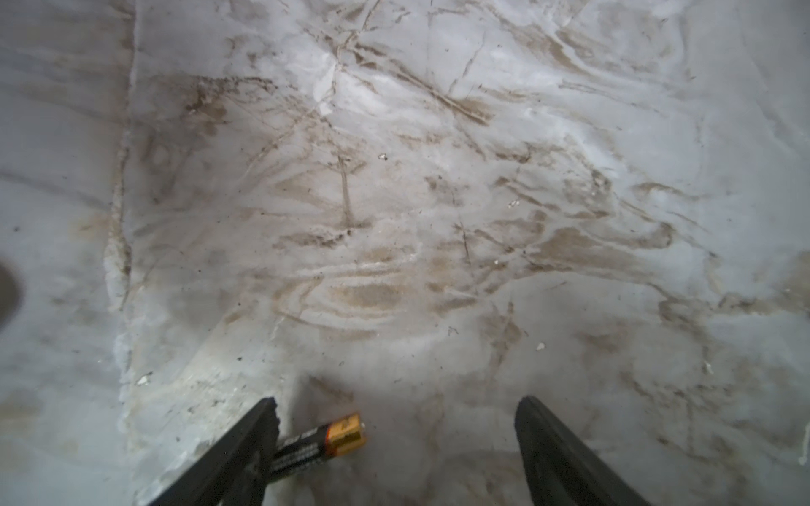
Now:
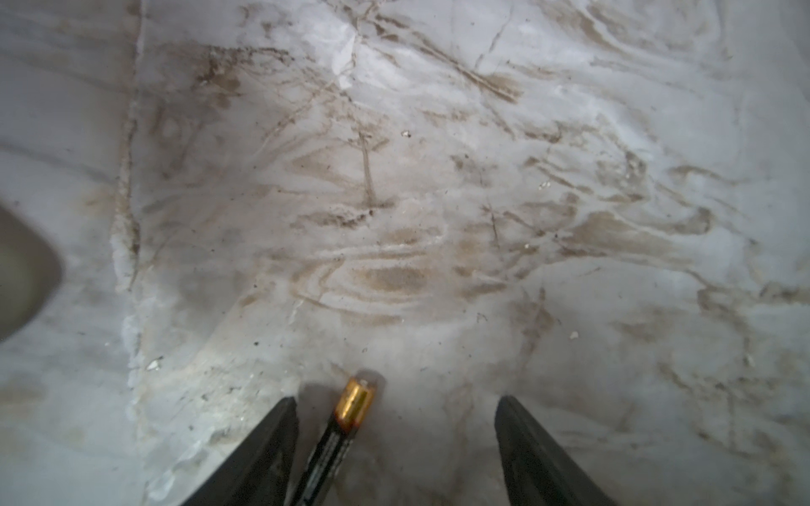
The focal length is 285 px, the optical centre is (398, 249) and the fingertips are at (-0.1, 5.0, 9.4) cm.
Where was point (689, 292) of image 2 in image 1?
[651, 304]
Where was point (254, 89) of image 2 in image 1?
[239, 116]
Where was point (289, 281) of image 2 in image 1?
[271, 298]
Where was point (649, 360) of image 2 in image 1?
[612, 369]
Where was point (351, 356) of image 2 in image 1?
[328, 369]
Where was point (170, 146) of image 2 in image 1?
[160, 172]
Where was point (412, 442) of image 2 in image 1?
[385, 450]
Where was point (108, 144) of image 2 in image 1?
[102, 172]
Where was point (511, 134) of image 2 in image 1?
[482, 155]
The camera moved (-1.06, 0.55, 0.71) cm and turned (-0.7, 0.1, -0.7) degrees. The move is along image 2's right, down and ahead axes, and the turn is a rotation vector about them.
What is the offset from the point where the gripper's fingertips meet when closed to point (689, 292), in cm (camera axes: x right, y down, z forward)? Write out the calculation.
Match in image 1: (651, 304)
Lens distortion: small
Corrected for the turn = (651, 304) rotated by (0.7, -0.1, 0.7) degrees = (649, 303)
Disparity in x = 649 - 689 = -40 px
Pixels from centre = 649 - 398 = 251 px
Depth = (focal length * move right - pixels from centre * move ahead) / disparity = (285 * (-1.06) - 251 * 0.71) / (-40) = (-302.1 - 178.21) / (-40) = -480.31 / (-40) = 12.0 cm
Right of the camera = (x - centre x) * depth / focal length = (689 - 398) * 12.0 / 285 = 12.3 cm
Down from the camera = (y - centre y) * depth / focal length = (292 - 249) * 12.0 / 285 = 1.8 cm
Offset = (right, down, depth) - fingertips = (12.3, 1.8, 12.0) - (-0.1, 5.0, 9.4) = (12.4, -3.2, 2.6) cm
Between the fingers? no
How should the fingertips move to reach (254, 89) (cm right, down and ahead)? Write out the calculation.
Match in image 1: (239, 116)
Lens distortion: small
Corrected for the turn = (239, 116) rotated by (0.7, -0.1, 0.7) degrees = (239, 110)
Disparity in y = 110 - 89 = 21 px
Pixels from centre = 110 - 249 = -139 px
Depth = (focal length * move down - pixels from centre * move ahead) / disparity = (285 * 0.55 - (-139) * 0.71) / 21 = (156.75 - (-98.69)) / 21 = 255.44 / 21 = 12.2 cm
Right of the camera: about -6.2 cm
Down from the camera: about -6.4 cm
Offset = (right, down, depth) - fingertips = (-6.2, -6.4, 12.2) - (-0.1, 5.0, 9.4) = (-6.1, -11.4, 2.8) cm
Between the fingers? no
